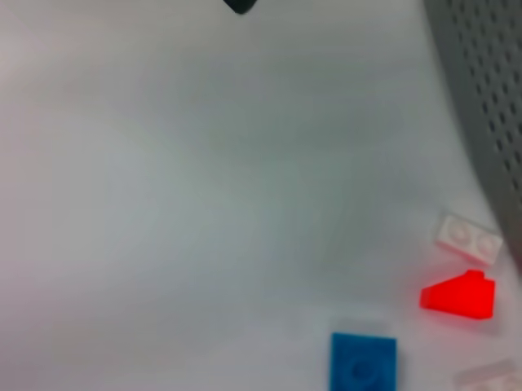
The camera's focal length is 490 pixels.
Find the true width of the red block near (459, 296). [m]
Close to 0.02 meters.

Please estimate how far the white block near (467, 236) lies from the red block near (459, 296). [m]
About 0.04 meters.

